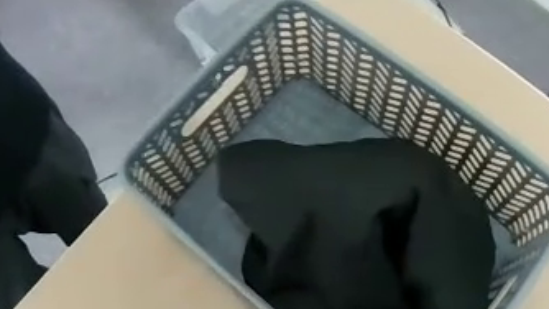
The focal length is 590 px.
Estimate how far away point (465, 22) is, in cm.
154.5
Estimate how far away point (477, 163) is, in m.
0.474
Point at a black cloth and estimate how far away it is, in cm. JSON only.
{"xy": [372, 244], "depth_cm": 36.5}
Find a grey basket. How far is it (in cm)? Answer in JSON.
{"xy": [306, 81], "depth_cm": 59.0}
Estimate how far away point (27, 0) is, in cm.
181.2
